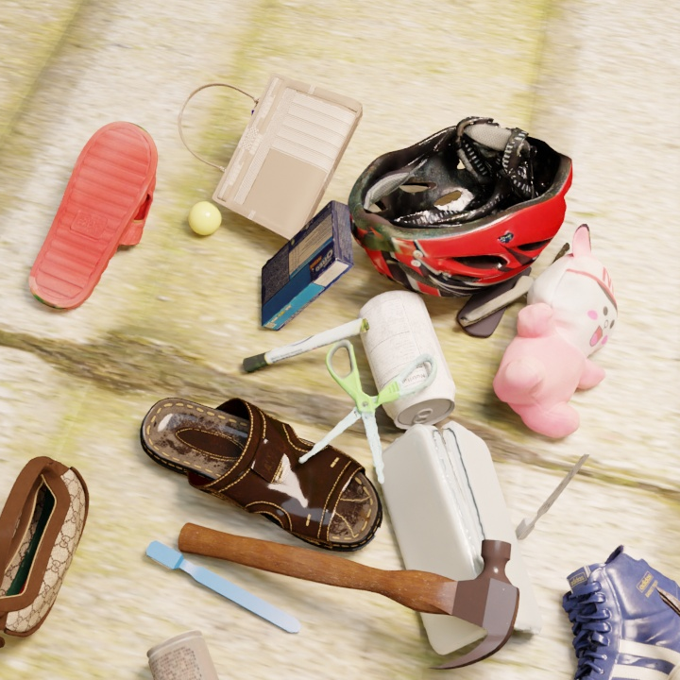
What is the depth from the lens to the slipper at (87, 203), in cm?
103.3
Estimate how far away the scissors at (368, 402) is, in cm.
85.3
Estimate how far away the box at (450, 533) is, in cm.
84.0
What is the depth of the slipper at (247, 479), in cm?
86.2
